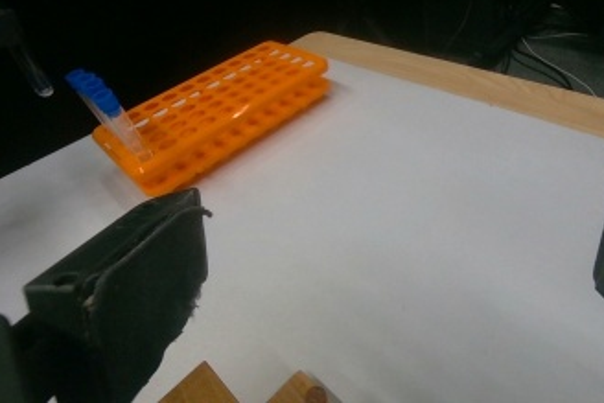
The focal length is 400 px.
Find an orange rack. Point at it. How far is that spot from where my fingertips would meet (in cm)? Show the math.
Where the fingertips would meet: pixel (389, 205), depth: about 11.2 cm
Orange rack: pixel (216, 113), depth: about 40.8 cm
Ahead = object depth - fingertip depth = 40.8 - 11.2 = 29.6 cm
Right of the fingertips: about -15.4 cm
Down from the fingertips: about -7.6 cm
Total distance = sqrt(ahead^2 + right^2 + down^2) = sqrt(29.6^2 + (-15.4)^2 + (-7.6)^2) = 34.2 cm
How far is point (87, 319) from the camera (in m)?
0.055
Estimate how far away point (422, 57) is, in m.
0.571
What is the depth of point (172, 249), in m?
0.074
